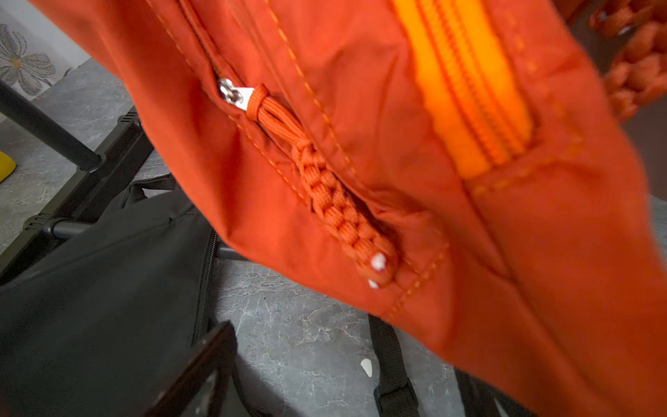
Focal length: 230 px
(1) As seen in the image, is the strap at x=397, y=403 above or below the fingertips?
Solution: below
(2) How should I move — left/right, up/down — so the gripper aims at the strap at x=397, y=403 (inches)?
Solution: right: 1.7 in and down: 4.7 in
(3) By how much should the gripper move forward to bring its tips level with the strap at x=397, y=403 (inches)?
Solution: about 1.3 in
